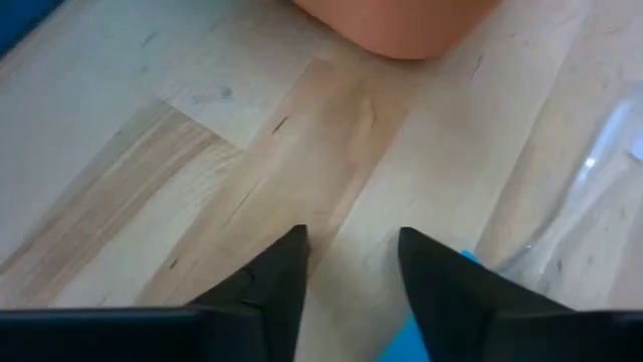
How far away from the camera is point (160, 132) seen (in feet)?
0.331

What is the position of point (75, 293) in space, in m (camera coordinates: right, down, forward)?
(-0.071, 0.031, 0.092)

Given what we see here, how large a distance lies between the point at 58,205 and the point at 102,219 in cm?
1.4

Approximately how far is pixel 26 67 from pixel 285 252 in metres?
0.107

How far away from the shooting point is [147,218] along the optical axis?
0.315ft

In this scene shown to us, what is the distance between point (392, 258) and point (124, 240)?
0.259ft

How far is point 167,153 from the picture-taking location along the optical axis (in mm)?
100

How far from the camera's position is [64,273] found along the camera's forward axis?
0.304 feet

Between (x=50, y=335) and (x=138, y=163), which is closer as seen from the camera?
(x=50, y=335)

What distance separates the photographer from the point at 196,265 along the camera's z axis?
9.3cm

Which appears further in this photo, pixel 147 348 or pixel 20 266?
pixel 20 266

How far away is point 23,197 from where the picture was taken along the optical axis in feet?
0.318

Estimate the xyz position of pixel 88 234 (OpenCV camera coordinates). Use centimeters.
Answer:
(-7.0, 1.5, 9.5)

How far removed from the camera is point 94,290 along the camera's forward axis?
92mm

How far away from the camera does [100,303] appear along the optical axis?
9.1 centimetres

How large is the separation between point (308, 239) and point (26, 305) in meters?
0.081

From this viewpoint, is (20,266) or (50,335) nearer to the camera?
(50,335)
